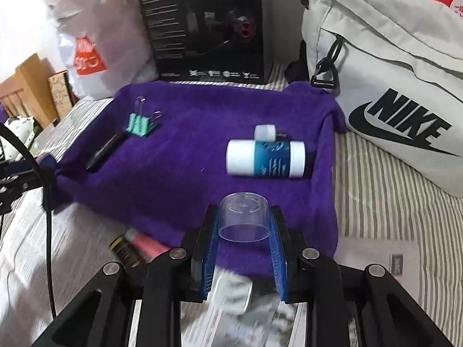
### With a horizontal ruler's zero at the left edge of the photo, which has the smaller reading, the white cap at <240, 150> or the pink tube?
the pink tube

### If a sheet slid horizontally across the camera's lens and covered the teal binder clip before the white cap at <240, 150>, which side did it come in from, right or left?
left

### Suppose scene points in front of the lens get negative z values. Which object's z is the maximum of the two, the pink tube or the teal binder clip?
the pink tube

### Sorting detections by x descending, would the pink tube come after or before an object sitting exactly at the image centre?
after

### For a person standing where the camera is and facing the same way, which hand, left or right, is nearer to the teal binder clip?
left

